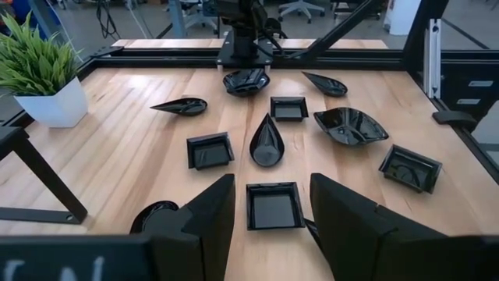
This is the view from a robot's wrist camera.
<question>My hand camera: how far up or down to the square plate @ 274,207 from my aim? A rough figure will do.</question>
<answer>down by 12 cm</answer>
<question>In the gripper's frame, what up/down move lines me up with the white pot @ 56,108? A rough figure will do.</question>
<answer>down by 3 cm</answer>
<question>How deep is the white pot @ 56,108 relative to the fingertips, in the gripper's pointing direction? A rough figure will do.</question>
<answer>30 cm</answer>
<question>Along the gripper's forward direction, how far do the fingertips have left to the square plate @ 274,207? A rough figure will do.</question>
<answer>16 cm</answer>
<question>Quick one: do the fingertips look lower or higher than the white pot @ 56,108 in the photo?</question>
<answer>lower</answer>
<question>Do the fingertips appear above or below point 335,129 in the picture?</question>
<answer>below</answer>
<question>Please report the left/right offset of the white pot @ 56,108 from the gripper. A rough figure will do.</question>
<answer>left by 32 cm</answer>
